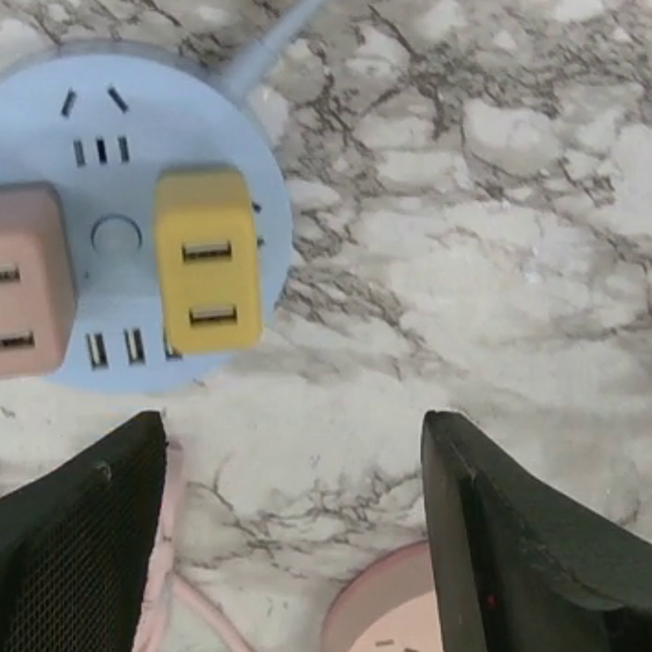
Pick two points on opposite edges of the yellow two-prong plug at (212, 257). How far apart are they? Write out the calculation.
Actual span ≈ 2.5 cm
Edge pixels: (159, 265), (257, 252)
Span in the image = √((257 − 159)² + (265 − 252)²) = 99 px
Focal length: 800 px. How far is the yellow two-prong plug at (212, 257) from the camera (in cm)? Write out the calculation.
Depth = focal length × actual span / span in the image = 800 × 2.5 / 99 = 20.2 cm
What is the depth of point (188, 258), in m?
0.203
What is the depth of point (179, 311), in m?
0.206
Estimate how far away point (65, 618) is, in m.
0.091
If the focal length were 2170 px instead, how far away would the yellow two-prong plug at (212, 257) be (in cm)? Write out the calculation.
Depth = focal length × actual span / span in the image = 2170 × 2.5 / 99 = 54.8 cm
